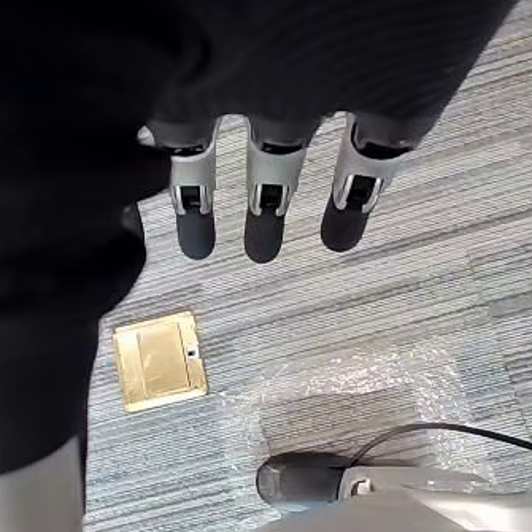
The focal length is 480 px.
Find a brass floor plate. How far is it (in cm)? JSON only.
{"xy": [159, 361], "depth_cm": 61.1}
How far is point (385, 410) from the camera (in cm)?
56.6
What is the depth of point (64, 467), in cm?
7.1
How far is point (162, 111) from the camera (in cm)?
7.0
